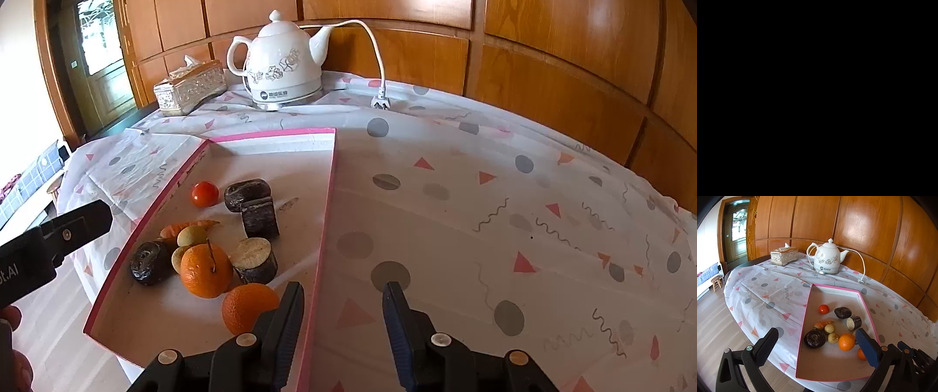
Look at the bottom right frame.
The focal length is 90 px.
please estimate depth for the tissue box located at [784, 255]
~0.491 meters.
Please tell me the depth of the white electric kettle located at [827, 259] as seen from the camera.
~0.430 meters.
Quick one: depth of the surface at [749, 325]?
~0.212 meters.
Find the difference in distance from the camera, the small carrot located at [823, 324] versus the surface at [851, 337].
~0.043 meters.
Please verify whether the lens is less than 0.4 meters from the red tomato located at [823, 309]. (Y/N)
Y.
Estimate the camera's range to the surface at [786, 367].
~0.159 meters.
